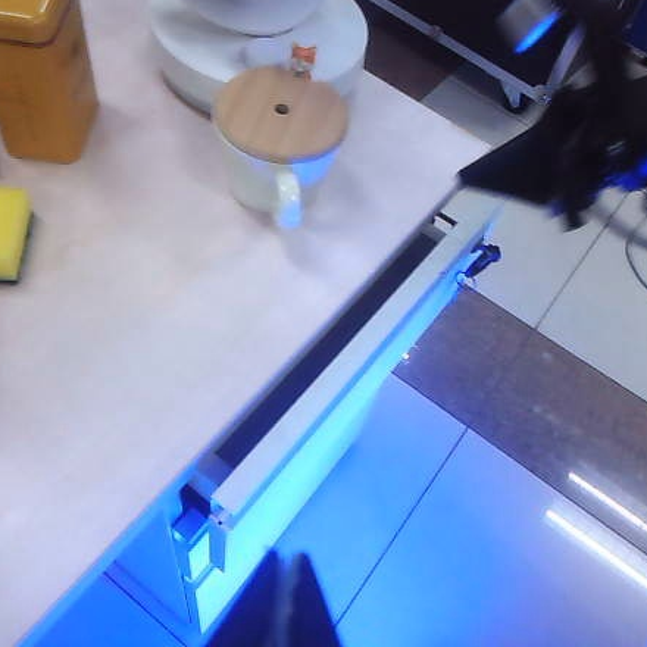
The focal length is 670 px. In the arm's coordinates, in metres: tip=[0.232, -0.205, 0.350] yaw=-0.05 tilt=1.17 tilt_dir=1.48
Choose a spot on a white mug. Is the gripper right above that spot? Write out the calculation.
White mug: pixel (278, 190)
Where the gripper would land: below the image
Gap right in the image ≈ -0.025 m
Gap up in the image ≈ 0.336 m
Image right, in the arm's axes = (cos(yaw), sin(yaw)) = (cos(-0.05), sin(-0.05)) = (0.999, -0.050)
Image up, in the arm's axes = (-sin(yaw), cos(yaw)) = (0.050, 0.999)
Move = gap right × image right + gap up × image up = -0.025 × (0.999, -0.050) + 0.336 × (0.050, 0.999) = (-0.008, 0.337) m
Target = tip + move = (0.232, -0.205) + (-0.008, 0.337) = (0.224, 0.132) m
Length of the move = √((-0.008)² + 0.337²) = 0.337 m
Lined up (within 0.02 m)? 0.337 ≥ 0.02, so no
